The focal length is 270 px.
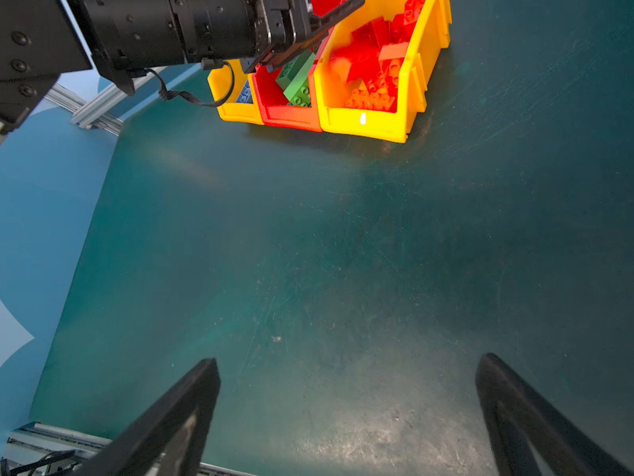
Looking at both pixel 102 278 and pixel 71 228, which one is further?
pixel 71 228

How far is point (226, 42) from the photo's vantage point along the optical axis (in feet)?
0.680

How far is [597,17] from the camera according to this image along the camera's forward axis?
23.3cm

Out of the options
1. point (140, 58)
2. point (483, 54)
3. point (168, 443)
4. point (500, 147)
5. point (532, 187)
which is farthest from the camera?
point (483, 54)

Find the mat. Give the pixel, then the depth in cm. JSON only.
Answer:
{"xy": [367, 247], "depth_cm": 29.9}

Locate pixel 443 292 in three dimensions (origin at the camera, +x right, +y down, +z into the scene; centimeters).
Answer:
(12.1, 4.7, 24.7)

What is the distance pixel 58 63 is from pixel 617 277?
1.316 ft

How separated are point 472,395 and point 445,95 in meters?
0.289

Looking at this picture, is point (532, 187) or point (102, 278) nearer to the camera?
point (532, 187)

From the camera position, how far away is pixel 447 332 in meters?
0.237

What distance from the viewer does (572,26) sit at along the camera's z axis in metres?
0.243

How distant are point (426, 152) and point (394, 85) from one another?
84mm

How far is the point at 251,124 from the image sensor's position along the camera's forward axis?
1.556ft

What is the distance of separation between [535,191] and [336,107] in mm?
238

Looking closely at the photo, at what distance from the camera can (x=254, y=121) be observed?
0.426m

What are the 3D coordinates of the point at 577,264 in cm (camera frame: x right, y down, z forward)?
(20.9, 2.0, 20.0)

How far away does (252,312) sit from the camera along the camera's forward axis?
360 mm

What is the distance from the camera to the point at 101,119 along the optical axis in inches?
30.70
